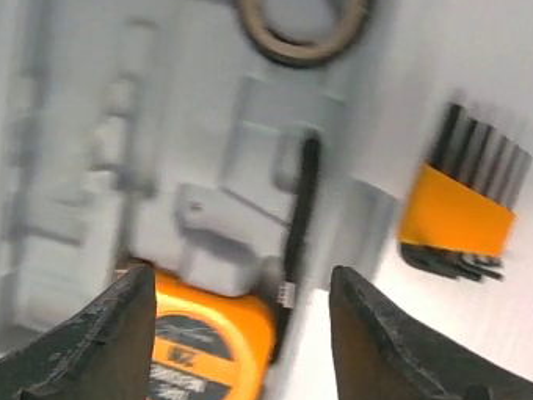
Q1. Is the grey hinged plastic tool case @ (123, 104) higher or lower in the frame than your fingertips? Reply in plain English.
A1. In the frame, the grey hinged plastic tool case @ (123, 104) appears higher than the fingertips.

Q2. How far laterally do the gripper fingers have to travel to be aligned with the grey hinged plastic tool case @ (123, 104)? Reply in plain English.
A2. Maybe 4.2 cm to the left.

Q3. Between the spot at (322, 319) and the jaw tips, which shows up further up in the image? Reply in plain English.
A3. In the image, the jaw tips appear further up.

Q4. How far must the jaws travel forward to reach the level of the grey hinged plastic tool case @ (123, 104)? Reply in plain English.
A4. About 8.4 cm.

